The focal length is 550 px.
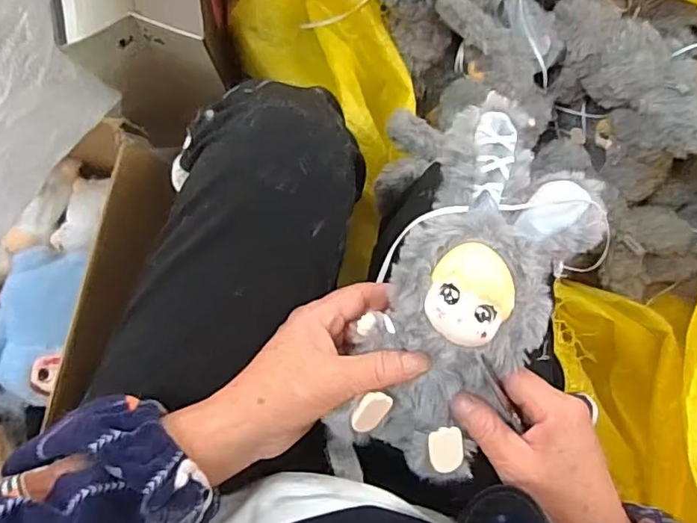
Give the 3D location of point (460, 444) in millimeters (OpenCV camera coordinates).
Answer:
(64, 104, 309)

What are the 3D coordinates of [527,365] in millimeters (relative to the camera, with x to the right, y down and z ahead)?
(106, 61, 320)

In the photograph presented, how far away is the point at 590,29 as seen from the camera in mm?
594

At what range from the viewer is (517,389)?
31.7 cm

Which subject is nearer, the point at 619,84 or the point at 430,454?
the point at 430,454

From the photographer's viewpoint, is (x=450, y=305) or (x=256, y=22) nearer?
(x=450, y=305)

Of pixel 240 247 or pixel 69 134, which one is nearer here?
pixel 240 247

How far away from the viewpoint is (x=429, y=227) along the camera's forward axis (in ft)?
1.090

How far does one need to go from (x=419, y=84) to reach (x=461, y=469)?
47.5 centimetres

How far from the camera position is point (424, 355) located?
318 millimetres

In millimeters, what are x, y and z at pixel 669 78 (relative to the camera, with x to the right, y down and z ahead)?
(358, -204, 593)

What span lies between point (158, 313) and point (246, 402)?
86 millimetres

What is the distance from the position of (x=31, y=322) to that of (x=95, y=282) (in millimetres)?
219

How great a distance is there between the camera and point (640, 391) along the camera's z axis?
64.1 centimetres

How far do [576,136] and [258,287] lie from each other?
22.07 inches

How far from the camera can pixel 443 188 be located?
0.361 meters

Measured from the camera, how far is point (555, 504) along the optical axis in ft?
0.958

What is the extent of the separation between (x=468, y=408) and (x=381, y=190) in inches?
8.98

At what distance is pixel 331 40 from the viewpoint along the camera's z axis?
0.577m

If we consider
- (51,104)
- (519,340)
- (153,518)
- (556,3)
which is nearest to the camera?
(153,518)

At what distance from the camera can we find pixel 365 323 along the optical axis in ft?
1.041

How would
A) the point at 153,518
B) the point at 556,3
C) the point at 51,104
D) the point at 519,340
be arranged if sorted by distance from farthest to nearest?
1. the point at 556,3
2. the point at 51,104
3. the point at 519,340
4. the point at 153,518

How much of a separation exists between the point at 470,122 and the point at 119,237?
12.64 inches
